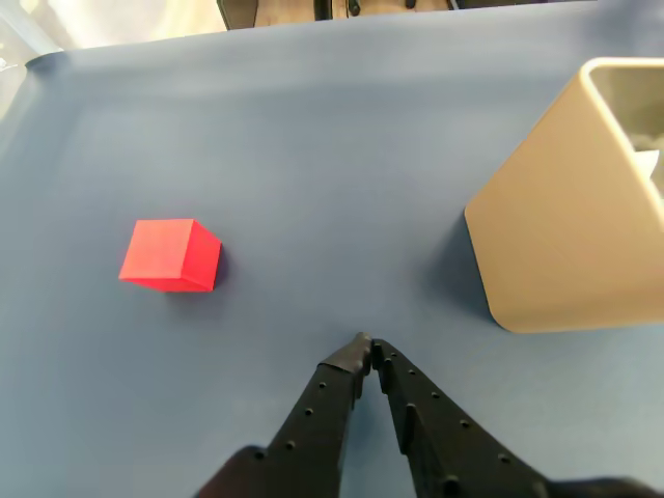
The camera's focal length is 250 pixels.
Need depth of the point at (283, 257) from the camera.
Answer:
18.3 cm.
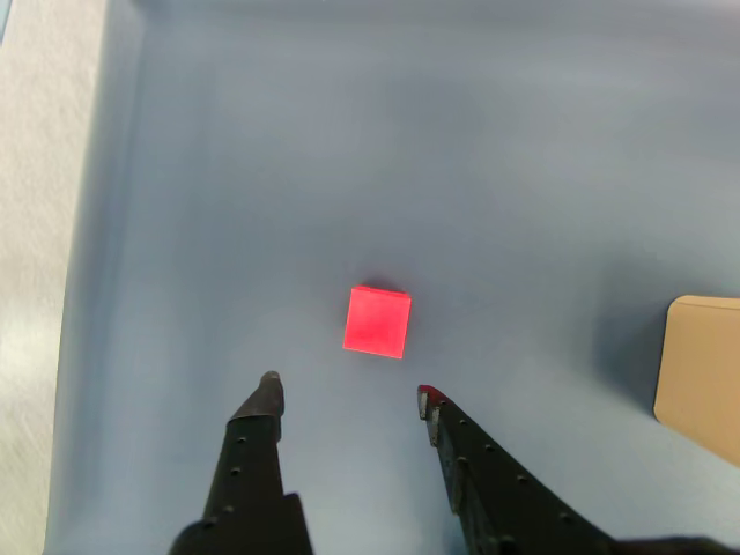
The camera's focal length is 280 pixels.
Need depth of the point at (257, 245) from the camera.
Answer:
18.2 cm.
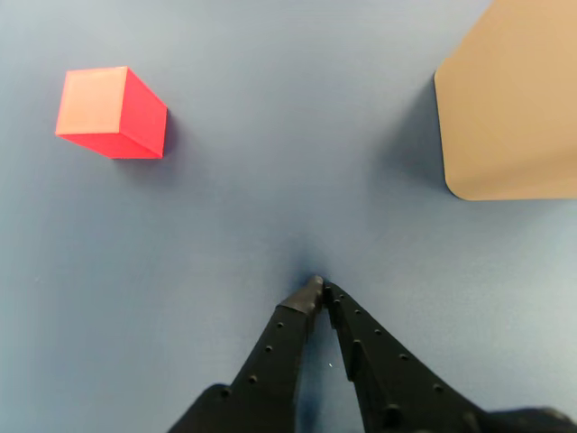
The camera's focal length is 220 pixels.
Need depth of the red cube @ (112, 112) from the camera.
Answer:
13.0 cm.
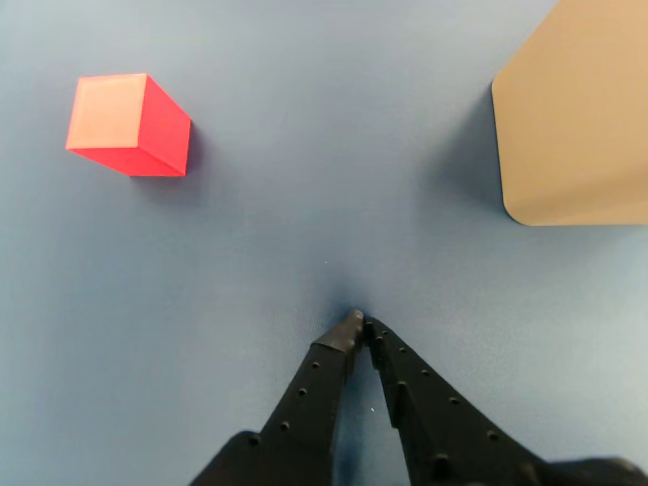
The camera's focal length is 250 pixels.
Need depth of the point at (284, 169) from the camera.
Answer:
16.3 cm.
